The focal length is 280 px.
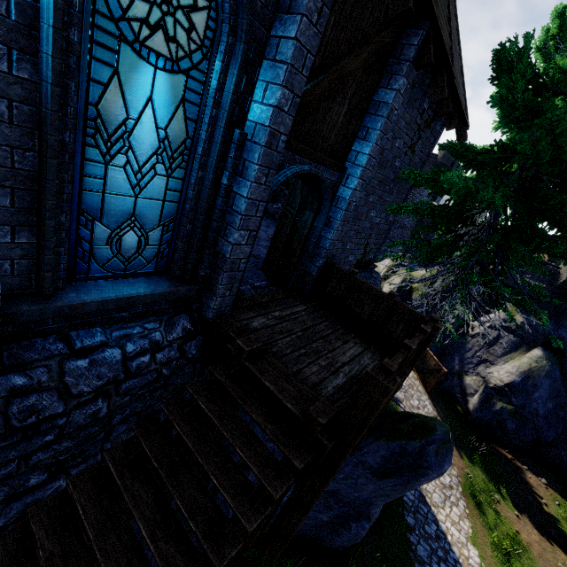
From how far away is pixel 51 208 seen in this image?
108 inches

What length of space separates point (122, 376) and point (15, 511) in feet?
6.07

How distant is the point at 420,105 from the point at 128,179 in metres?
7.59

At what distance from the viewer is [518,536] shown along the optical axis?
12.4m

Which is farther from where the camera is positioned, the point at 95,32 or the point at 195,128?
the point at 195,128

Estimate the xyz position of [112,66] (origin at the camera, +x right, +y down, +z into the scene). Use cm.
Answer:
(-161, -205, 268)

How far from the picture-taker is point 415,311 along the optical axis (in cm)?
584

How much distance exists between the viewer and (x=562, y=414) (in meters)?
17.6

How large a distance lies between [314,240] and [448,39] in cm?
546

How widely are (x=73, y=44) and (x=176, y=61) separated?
3.22 feet

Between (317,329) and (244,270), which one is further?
(317,329)

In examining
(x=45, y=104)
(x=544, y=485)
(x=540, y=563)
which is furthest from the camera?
(x=544, y=485)

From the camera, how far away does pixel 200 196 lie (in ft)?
13.0

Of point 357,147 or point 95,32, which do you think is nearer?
point 95,32

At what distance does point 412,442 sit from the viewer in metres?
6.75

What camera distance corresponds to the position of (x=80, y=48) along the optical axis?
7.97 ft

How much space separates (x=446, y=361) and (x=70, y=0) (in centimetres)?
2663

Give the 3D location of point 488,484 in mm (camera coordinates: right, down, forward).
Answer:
(10597, 10368, 14648)

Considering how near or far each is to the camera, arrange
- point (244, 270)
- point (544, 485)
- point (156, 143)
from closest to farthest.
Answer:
1. point (156, 143)
2. point (244, 270)
3. point (544, 485)

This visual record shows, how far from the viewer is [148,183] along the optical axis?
347 centimetres

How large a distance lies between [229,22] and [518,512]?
21.4 metres

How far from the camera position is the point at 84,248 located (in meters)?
3.32

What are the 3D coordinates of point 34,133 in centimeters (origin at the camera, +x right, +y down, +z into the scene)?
(-218, -131, 248)
